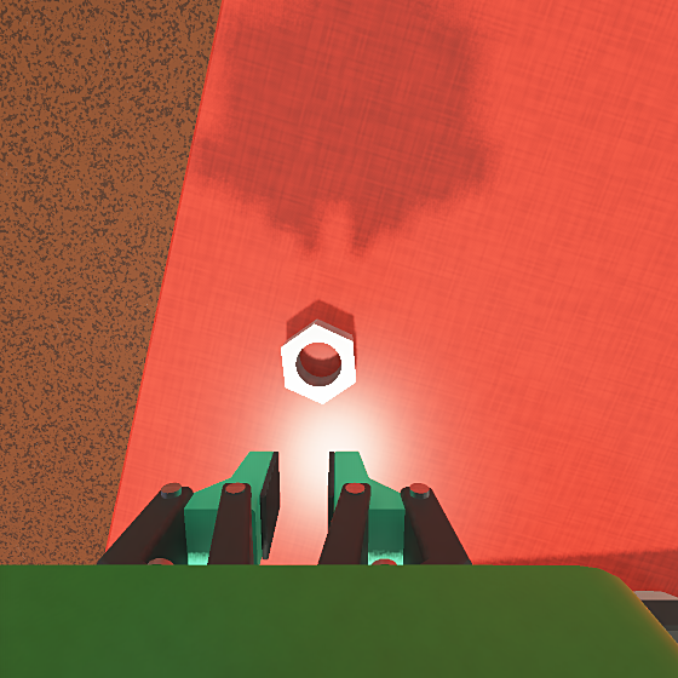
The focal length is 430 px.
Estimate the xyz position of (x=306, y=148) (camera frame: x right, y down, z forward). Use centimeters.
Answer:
(-1.7, -10.2, 23.2)

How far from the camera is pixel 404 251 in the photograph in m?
0.241

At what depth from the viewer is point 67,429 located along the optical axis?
1.092 m

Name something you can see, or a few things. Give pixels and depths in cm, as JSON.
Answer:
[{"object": "nut", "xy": [309, 380], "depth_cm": 24.2}]

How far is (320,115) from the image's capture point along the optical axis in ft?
0.751

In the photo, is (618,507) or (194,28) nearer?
(618,507)

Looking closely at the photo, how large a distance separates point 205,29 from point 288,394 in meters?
0.983

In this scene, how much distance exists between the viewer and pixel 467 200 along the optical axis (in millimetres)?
235

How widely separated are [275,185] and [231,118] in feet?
0.135

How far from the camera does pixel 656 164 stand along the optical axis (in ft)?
0.752

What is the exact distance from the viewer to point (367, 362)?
25.3 centimetres

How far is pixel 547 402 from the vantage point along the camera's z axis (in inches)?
10.03

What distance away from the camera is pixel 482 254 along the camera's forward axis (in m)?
0.240

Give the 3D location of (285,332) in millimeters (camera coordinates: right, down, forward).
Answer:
(-31, -4, 251)

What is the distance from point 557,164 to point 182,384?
243 mm

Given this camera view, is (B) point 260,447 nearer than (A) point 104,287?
Yes

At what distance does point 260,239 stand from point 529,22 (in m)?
0.175

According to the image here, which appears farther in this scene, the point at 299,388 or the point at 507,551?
the point at 507,551
